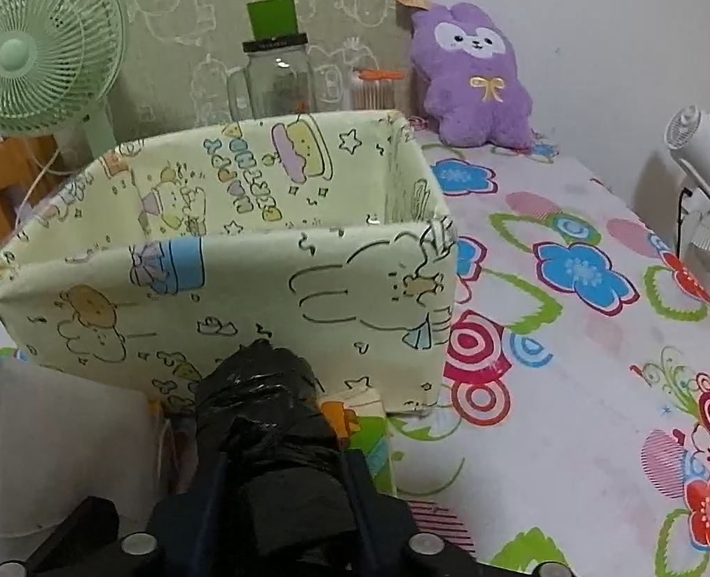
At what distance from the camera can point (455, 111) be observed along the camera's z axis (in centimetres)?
46.6

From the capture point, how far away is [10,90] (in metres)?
0.30

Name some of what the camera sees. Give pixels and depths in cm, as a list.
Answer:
- worktop (601, 378): 20.4 cm

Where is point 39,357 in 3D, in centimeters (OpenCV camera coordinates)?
(-14.2, 2.7, 15.6)

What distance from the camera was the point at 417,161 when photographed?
18.0 centimetres

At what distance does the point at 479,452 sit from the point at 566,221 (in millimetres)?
246

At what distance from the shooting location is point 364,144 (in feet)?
0.85

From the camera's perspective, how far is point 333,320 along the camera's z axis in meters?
0.15

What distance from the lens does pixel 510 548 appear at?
13.9 centimetres

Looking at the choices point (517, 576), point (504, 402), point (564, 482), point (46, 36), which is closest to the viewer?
point (517, 576)

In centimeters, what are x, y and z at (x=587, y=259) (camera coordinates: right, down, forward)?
(17.7, -2.8, 29.4)

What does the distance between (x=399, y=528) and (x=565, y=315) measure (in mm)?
206

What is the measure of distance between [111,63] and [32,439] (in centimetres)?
40.6

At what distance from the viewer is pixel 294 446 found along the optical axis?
0.387ft

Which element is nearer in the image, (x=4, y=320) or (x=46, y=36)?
(x=4, y=320)

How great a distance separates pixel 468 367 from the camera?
0.22 metres

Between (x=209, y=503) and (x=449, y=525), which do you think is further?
(x=449, y=525)

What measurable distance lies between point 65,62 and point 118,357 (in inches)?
13.52
